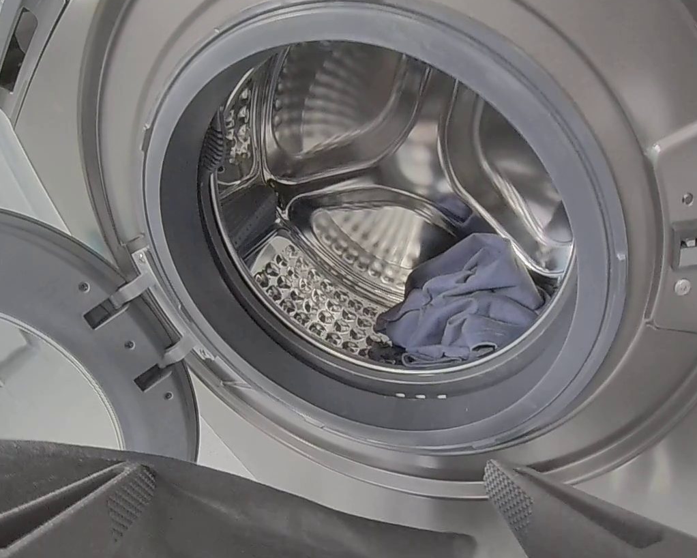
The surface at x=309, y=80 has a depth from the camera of 451mm.
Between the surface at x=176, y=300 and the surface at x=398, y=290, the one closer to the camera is the surface at x=176, y=300.
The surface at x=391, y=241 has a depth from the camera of 539mm.
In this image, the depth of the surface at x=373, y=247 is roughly 560mm.
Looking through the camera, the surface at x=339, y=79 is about 428mm away.
